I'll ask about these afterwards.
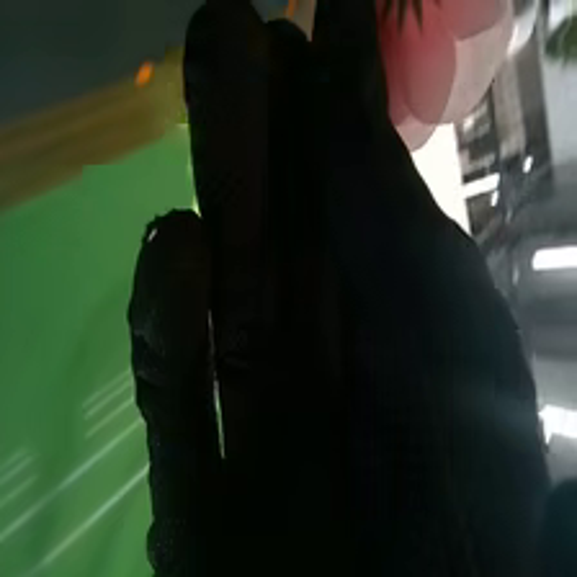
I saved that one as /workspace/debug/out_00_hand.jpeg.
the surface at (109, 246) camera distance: 37.3 cm
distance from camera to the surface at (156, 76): 26.5 cm
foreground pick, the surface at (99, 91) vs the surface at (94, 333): The surface at (99, 91)
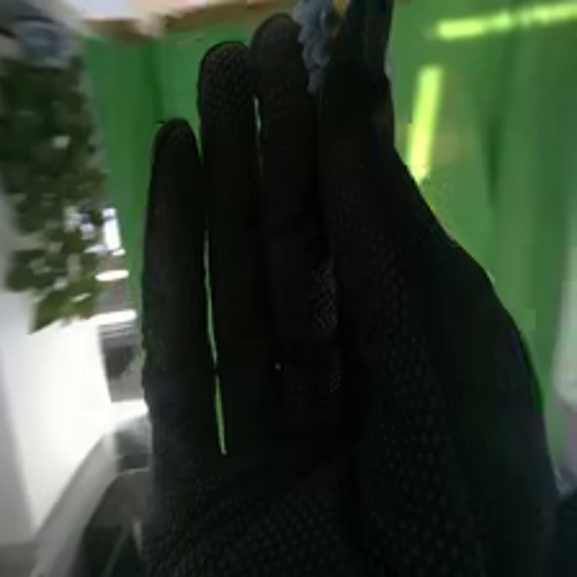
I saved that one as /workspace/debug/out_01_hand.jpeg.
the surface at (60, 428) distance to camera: 263.6 cm
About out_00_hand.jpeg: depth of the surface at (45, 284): 33.9 cm
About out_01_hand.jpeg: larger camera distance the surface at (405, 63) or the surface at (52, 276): The surface at (52, 276)
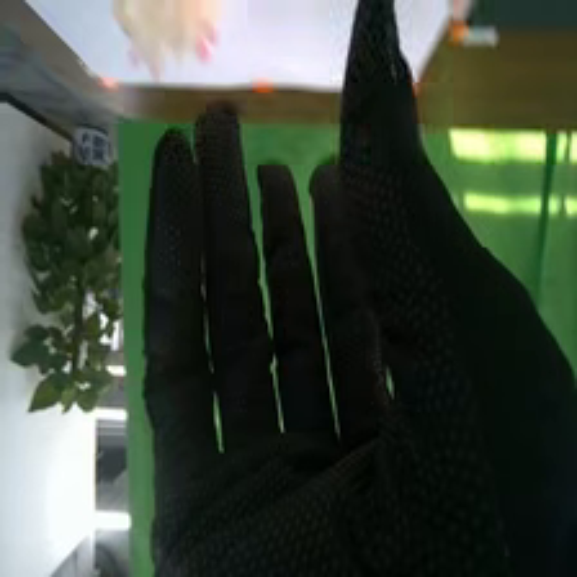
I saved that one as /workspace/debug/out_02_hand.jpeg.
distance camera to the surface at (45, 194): 231.9 cm
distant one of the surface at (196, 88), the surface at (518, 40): The surface at (196, 88)
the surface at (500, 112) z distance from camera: 29.4 cm
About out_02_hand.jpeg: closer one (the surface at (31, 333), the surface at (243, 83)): The surface at (243, 83)
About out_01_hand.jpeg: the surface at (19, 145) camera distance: 220.4 cm
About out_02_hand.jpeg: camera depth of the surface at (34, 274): 227.0 cm
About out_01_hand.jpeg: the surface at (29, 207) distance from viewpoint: 229.4 cm
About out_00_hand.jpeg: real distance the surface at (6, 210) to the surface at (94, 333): 11.4 cm
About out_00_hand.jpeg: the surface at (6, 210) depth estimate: 31.3 cm
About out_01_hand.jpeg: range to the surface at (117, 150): 115.9 cm
